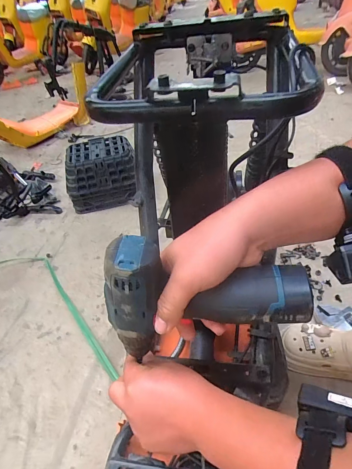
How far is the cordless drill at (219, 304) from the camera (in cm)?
26.7
